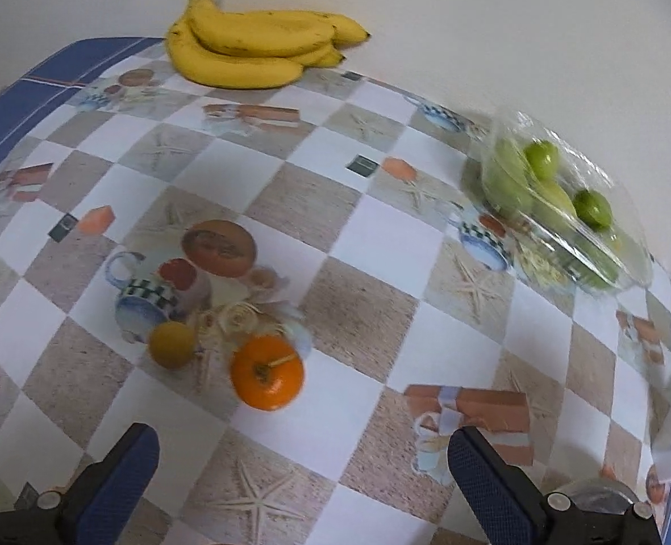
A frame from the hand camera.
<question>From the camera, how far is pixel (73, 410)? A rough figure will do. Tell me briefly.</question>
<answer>Depth: 15 cm.</answer>
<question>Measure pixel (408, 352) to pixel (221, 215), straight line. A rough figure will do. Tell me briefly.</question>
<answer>Somewhere around 15 cm.</answer>
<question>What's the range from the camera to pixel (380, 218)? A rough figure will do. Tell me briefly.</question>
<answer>Approximately 25 cm.</answer>
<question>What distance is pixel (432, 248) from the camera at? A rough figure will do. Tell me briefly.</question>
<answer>24 cm, roughly.</answer>
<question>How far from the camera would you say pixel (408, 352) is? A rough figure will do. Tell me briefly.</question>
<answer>That's 20 cm.</answer>
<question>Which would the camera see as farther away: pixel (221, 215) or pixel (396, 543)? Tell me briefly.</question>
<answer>It would be pixel (221, 215).</answer>
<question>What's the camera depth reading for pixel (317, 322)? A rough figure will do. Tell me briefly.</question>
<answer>Close to 20 cm.</answer>
